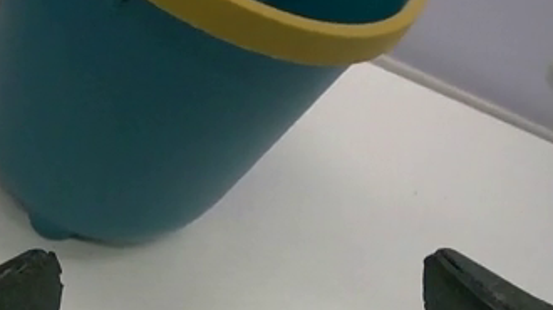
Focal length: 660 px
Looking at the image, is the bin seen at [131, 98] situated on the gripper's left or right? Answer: Left
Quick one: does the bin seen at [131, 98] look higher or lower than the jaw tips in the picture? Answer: Higher
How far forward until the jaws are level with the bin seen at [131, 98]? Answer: Around 17.2 centimetres
